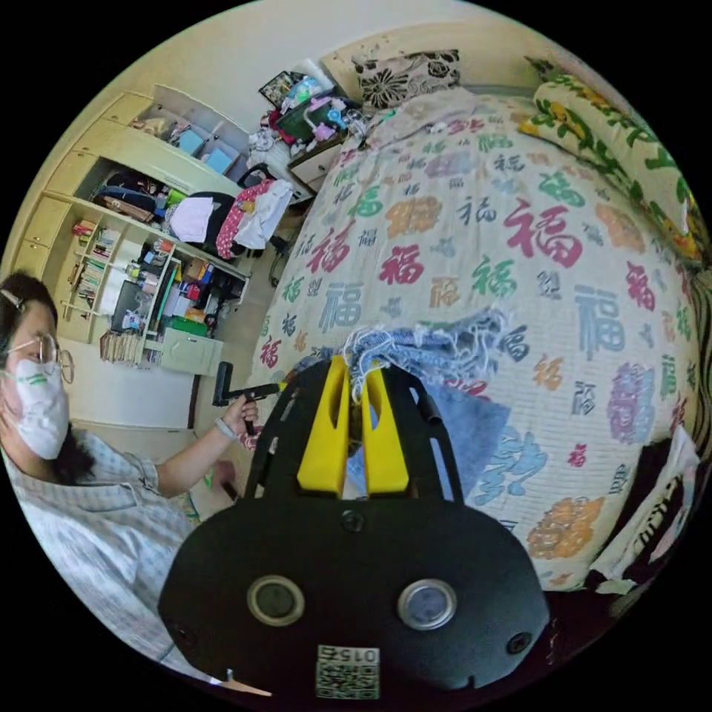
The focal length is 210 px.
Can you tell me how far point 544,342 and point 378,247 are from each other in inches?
19.72

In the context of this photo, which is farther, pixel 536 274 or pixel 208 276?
pixel 208 276

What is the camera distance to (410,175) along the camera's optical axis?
563 millimetres

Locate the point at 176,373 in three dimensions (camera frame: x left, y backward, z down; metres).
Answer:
(2.264, -2.003, 0.161)

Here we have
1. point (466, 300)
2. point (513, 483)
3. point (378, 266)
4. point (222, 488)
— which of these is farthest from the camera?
point (222, 488)

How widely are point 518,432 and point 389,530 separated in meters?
0.41

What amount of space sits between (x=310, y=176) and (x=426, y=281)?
4.993ft

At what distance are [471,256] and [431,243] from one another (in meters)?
0.12

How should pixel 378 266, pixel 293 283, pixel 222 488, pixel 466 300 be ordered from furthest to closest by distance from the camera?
pixel 222 488 > pixel 293 283 > pixel 378 266 > pixel 466 300

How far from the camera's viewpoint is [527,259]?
0.34 meters

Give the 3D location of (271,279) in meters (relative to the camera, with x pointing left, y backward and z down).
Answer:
(0.779, -1.703, -0.722)

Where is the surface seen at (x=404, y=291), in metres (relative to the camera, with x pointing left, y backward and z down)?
(-0.116, -0.501, -0.174)

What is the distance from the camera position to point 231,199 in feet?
3.58

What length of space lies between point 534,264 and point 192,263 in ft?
7.87

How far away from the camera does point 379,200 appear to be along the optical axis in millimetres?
609

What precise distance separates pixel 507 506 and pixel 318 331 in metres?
0.66

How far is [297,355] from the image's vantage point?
0.67m

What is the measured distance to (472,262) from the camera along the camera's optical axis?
41.3 centimetres

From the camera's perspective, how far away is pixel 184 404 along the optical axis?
220.6 centimetres

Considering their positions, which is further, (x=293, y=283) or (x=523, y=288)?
(x=293, y=283)

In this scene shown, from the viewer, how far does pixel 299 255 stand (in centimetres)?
78.9

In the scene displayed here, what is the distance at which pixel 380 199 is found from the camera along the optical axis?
60.8 cm

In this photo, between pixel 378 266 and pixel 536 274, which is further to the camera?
pixel 378 266
